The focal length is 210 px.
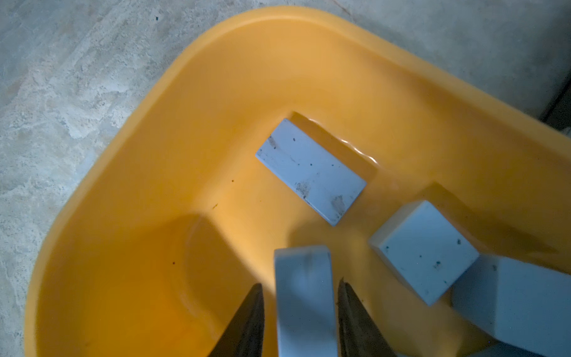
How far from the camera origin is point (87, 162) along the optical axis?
0.536 ft

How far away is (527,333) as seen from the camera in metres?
0.08

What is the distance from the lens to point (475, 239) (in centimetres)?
10.5

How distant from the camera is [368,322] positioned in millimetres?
70

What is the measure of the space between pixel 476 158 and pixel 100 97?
0.798 ft

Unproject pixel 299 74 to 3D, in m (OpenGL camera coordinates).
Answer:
(0.008, 0.054, -0.116)

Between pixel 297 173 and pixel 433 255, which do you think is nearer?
pixel 433 255

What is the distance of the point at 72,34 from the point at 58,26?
18 mm

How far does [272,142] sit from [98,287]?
103 millimetres

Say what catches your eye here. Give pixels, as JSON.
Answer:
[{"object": "matte pale-blue brick", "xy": [304, 314]}, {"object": "yellow plastic bin", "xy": [153, 151]}]

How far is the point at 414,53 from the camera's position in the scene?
131mm

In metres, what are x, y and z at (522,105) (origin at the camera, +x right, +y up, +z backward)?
(0.138, 0.039, -0.115)

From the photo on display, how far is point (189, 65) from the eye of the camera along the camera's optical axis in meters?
0.10

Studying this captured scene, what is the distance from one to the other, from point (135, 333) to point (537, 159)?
0.562 feet

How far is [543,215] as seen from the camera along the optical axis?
0.268 ft

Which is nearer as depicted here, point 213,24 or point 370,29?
point 370,29

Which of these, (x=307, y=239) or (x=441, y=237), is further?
(x=307, y=239)

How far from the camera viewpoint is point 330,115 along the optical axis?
127 millimetres
